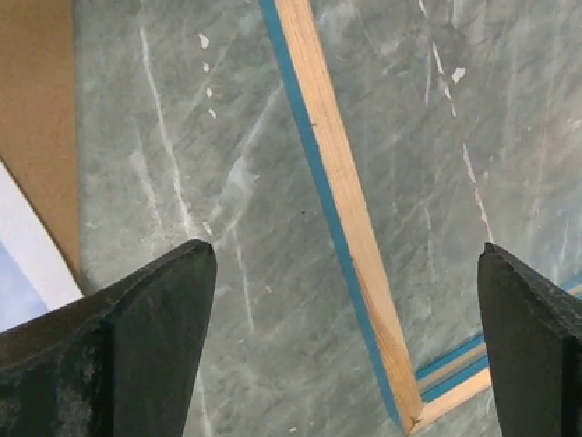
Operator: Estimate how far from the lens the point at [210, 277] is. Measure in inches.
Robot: 5.9in
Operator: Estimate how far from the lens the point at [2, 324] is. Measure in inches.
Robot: 10.1in
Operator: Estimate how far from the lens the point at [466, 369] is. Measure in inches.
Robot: 14.1in
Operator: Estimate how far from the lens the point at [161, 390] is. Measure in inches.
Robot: 4.6in
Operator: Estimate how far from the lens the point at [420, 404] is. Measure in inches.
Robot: 13.3in
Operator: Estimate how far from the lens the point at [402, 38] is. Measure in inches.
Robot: 10.9in
